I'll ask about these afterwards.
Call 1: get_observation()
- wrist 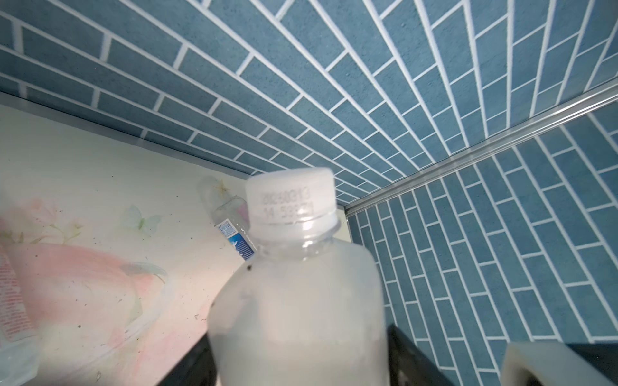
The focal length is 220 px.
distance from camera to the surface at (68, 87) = 26.8cm
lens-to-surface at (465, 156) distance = 57.9cm
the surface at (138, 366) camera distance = 25.4cm
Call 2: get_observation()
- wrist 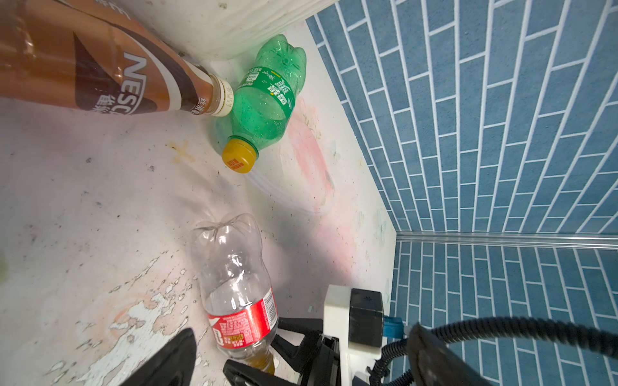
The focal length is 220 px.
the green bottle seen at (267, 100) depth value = 21.0cm
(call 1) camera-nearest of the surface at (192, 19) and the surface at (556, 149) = the surface at (192, 19)
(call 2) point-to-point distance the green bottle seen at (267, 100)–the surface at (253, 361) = 22.6cm
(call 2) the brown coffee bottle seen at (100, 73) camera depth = 11.3cm
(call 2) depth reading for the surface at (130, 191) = 16.5cm
